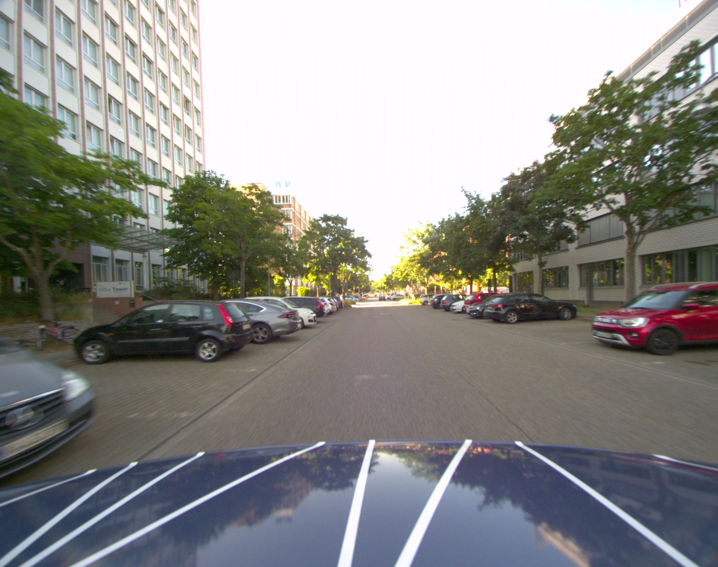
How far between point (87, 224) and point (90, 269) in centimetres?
1746

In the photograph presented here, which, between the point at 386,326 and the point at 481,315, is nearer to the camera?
the point at 386,326

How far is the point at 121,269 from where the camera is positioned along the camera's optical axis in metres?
25.4

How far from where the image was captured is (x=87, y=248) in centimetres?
1108

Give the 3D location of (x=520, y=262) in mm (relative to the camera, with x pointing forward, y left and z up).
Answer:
(33219, -19411, 2443)

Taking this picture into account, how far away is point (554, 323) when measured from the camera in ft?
41.2

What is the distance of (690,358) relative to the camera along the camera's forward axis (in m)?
6.07

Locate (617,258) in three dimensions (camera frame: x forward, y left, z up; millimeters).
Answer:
(19773, -18741, 1811)

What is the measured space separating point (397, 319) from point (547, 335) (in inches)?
373

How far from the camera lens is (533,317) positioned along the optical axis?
13001 mm

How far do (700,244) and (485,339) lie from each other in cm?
1532

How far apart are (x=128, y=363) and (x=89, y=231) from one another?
5.29 metres

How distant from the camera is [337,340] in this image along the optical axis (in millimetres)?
10643

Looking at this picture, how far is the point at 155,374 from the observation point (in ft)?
20.8

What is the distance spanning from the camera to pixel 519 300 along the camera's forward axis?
14.2 metres

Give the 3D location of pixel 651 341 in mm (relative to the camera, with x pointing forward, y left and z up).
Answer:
(6014, -6591, -1300)

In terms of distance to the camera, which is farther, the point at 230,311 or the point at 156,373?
the point at 230,311

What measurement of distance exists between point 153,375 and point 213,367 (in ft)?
3.76

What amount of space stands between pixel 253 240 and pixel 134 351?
18.7m

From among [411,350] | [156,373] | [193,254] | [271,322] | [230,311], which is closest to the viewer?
[156,373]

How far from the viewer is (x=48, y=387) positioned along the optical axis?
3018 millimetres

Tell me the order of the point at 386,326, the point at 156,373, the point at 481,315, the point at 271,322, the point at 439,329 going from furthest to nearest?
the point at 481,315
the point at 386,326
the point at 439,329
the point at 271,322
the point at 156,373

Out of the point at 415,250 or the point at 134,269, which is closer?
the point at 134,269
